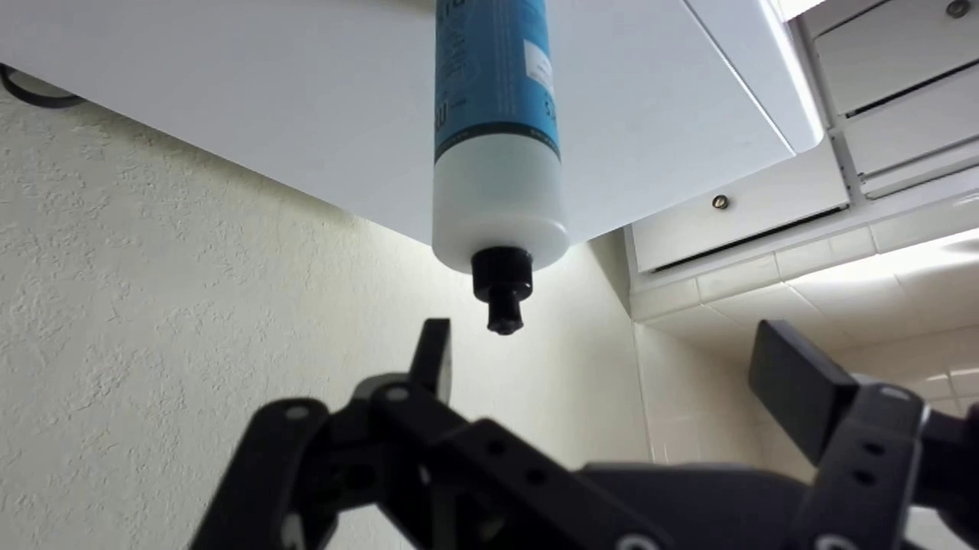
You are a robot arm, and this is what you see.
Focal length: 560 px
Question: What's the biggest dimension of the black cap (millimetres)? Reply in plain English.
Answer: In the real world, the longest dimension of the black cap is about 38 millimeters.

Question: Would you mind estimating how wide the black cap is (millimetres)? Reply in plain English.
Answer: Side to side, the width of the black cap is about 25 millimeters.

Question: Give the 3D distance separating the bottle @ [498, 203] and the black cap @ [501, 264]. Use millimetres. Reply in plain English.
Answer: As the crow flies, the bottle @ [498, 203] to the black cap @ [501, 264] is 26 millimeters.

